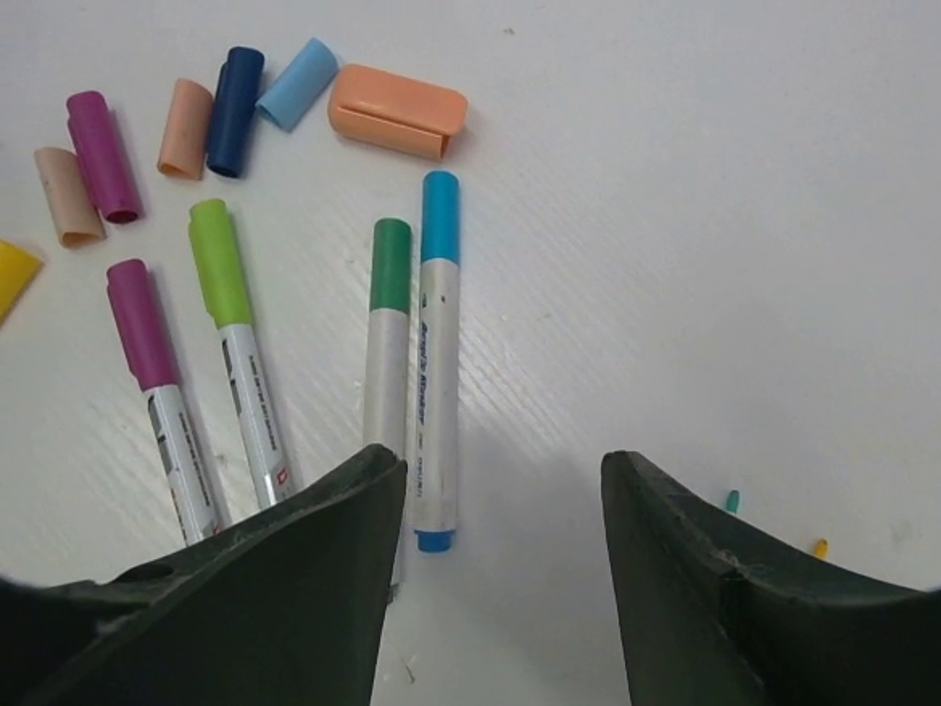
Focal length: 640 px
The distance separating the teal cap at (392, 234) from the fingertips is 93 millimeters.
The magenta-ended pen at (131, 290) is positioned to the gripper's left.
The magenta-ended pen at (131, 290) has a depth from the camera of 196 millimeters.
